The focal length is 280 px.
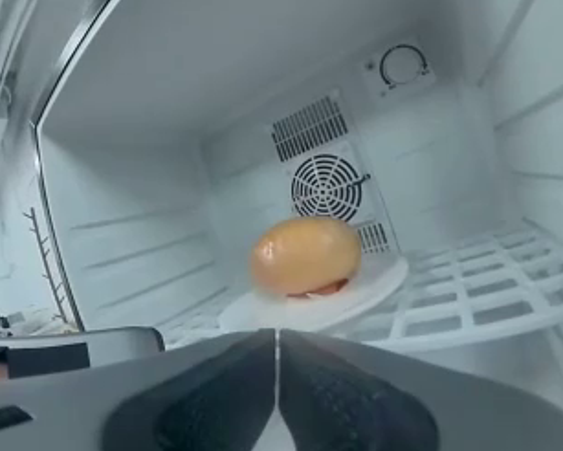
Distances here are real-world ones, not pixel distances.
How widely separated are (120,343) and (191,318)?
18.9cm

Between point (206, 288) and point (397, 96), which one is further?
point (206, 288)

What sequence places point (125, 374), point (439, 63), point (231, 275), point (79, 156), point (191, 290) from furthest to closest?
1. point (231, 275)
2. point (191, 290)
3. point (79, 156)
4. point (439, 63)
5. point (125, 374)

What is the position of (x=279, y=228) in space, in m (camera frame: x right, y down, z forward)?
(-0.001, 0.002, 0.213)

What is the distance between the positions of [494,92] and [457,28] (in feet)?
0.192

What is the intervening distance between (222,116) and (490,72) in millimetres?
292

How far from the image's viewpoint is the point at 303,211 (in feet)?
1.038

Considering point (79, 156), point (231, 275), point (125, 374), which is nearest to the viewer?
point (125, 374)

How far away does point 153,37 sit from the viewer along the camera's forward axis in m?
0.162

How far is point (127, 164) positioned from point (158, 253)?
110 millimetres

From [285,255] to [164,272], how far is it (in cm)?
17.3

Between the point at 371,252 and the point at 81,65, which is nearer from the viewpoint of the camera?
the point at 81,65

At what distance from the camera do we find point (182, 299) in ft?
1.032

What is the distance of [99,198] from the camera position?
25.8 cm

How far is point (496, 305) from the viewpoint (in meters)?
0.117

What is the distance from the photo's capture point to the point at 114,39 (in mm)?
149

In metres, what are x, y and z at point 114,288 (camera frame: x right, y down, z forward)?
(-0.165, 0.066, 0.252)

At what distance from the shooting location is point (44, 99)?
7.49 inches

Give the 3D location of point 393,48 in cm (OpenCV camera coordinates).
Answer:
(11.2, -17.3, 23.0)

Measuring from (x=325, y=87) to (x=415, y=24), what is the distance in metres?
0.112

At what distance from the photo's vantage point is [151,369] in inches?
3.00

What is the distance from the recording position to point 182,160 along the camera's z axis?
0.358 meters

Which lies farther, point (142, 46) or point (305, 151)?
point (305, 151)
